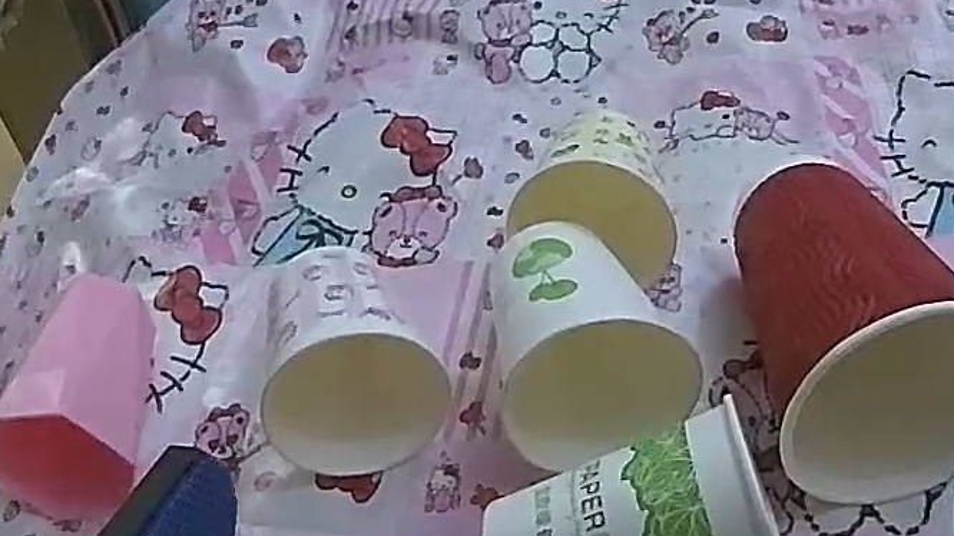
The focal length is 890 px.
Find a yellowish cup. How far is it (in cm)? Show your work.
Pixel: (595, 182)
Edge pixels: (541, 161), (673, 215)
Size in pixels = sqrt((673 - 541)^2 + (215 - 161)^2) = 143 px
Physical size ≈ 5.8 cm
Depth = focal length * physical size / size in pixels = 890 * 5.8 / 143 = 36.1 cm
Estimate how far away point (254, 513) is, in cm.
31.1
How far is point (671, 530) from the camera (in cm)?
22.7
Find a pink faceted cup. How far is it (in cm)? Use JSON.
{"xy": [68, 396], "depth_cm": 28.5}
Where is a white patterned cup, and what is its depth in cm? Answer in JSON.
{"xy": [351, 360], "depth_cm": 29.6}
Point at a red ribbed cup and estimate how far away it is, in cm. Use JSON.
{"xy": [867, 318], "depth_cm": 25.2}
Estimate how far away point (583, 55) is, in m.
0.56
